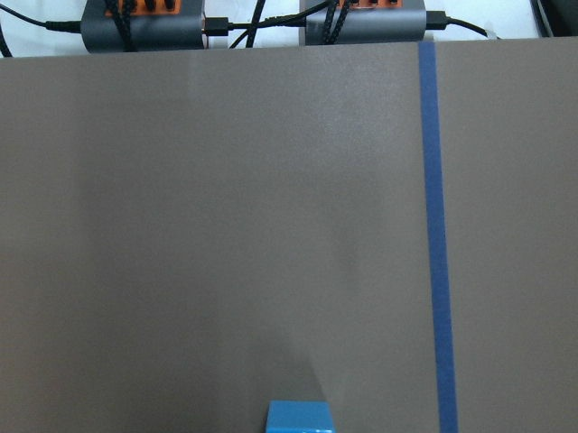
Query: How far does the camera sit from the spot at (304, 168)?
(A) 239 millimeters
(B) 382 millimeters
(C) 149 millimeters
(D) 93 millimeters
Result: A
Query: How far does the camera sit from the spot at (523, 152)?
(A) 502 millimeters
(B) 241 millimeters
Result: B
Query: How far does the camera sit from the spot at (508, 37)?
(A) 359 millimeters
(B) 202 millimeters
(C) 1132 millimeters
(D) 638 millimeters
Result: A
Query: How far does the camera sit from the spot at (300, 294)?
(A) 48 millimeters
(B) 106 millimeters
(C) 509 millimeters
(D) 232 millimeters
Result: D
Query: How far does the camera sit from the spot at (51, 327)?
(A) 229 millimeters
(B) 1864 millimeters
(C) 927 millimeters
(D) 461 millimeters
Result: A
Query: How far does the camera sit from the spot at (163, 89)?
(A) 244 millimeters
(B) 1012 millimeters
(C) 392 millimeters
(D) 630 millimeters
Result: A
